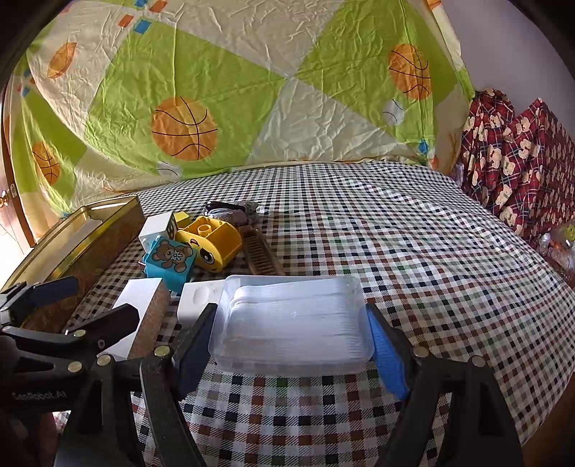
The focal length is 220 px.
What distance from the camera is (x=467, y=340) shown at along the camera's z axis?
0.376 ft

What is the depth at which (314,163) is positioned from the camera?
0.480m

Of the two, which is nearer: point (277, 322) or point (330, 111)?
point (277, 322)

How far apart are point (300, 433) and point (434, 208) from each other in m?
0.333

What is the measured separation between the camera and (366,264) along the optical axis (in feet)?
0.646

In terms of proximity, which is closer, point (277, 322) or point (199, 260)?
point (277, 322)

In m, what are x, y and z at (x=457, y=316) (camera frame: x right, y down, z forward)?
(0.135, 0.056, 0.134)

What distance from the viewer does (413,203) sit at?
30.2 cm

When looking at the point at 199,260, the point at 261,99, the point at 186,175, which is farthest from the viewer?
the point at 186,175

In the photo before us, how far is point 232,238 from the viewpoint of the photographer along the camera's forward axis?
0.192m

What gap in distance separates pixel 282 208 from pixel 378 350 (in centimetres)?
24.6

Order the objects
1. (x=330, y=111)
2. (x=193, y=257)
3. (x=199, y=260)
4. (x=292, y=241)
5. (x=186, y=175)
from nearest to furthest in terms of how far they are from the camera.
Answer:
(x=193, y=257), (x=199, y=260), (x=292, y=241), (x=330, y=111), (x=186, y=175)

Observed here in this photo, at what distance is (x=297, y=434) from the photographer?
0.085m

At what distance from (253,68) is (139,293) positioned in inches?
17.64

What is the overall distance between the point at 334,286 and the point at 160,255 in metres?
0.136

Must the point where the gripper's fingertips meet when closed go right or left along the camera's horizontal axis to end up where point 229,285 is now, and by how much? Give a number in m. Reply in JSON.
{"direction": "left", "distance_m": 0.036}

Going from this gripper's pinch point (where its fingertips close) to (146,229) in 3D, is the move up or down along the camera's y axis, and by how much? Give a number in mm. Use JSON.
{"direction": "up", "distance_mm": 55}

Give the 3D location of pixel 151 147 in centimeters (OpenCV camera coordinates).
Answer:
(-31.7, -22.7, 39.4)

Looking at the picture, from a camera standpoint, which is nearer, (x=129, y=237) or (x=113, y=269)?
(x=113, y=269)

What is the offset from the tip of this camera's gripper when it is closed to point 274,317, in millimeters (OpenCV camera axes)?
(-9, -1, -22)

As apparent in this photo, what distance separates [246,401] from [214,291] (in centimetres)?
8.0

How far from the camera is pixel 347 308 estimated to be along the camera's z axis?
10.7 centimetres

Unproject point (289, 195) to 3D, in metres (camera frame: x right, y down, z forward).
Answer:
(-0.001, -0.081, 0.340)

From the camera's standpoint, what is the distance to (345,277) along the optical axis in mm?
122

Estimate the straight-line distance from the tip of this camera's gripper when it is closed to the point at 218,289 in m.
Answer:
0.058

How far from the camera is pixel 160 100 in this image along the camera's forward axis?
0.334m

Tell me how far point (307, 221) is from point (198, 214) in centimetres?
16.6
